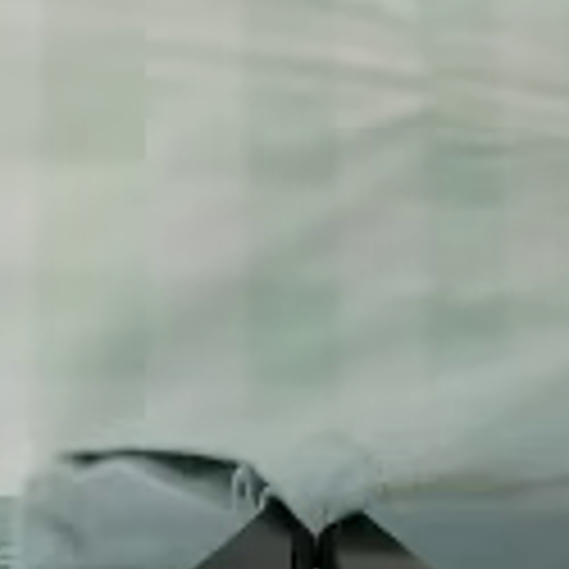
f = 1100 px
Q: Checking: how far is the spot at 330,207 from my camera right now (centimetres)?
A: 42.9 centimetres
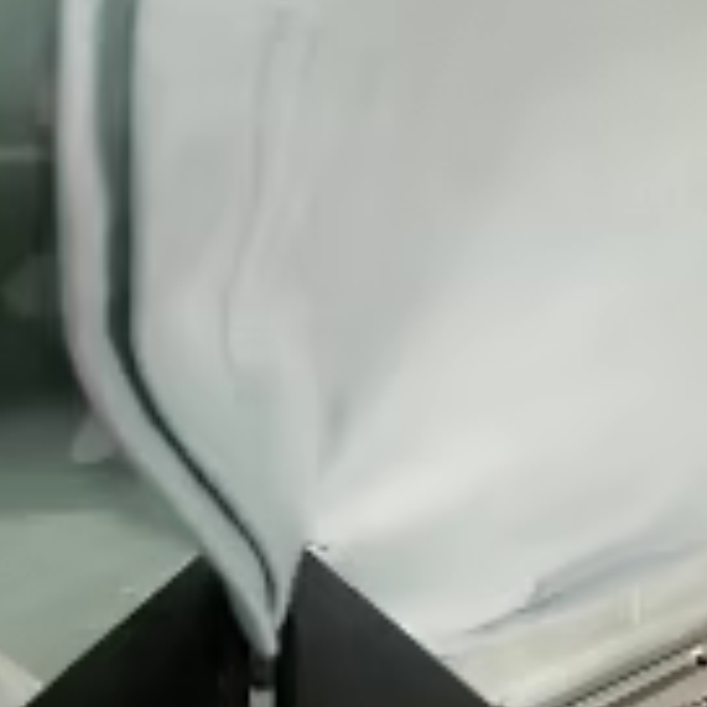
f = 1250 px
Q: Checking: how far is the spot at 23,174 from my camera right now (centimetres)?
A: 12.6 centimetres
